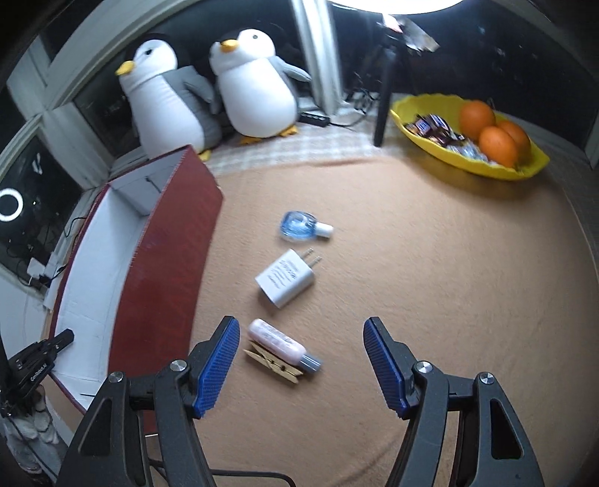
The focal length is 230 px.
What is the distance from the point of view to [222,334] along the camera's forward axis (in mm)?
95

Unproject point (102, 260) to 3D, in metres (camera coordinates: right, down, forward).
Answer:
(-0.309, 0.001, 0.262)

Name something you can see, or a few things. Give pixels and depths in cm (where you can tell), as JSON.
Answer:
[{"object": "wooden clothespin", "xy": [271, 365], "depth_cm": 18.9}, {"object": "ring-light stand", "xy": [386, 94]}, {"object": "white charger", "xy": [286, 277], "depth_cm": 21.4}, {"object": "pink bottle", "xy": [283, 347], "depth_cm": 18.7}, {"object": "yellow bowl", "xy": [468, 162], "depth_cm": 20.9}, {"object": "small blue bottle", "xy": [301, 225], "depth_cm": 25.0}]

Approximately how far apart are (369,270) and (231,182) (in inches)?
9.49

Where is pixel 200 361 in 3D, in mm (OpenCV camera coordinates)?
(-38, 39, 77)

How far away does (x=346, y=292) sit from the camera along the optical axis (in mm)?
220

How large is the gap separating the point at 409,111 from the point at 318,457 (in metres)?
0.472

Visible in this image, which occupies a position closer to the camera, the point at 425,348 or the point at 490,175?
the point at 425,348

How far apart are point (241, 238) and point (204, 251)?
0.161 ft

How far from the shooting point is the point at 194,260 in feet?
0.805

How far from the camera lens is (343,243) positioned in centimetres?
24.5

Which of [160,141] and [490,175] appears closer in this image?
[490,175]

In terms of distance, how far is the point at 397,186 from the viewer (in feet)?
0.877

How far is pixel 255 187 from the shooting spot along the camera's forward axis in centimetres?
31.2

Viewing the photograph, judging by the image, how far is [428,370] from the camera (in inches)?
2.73

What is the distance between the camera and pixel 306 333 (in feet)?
0.684

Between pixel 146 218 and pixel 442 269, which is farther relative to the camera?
pixel 146 218

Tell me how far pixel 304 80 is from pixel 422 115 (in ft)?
0.681
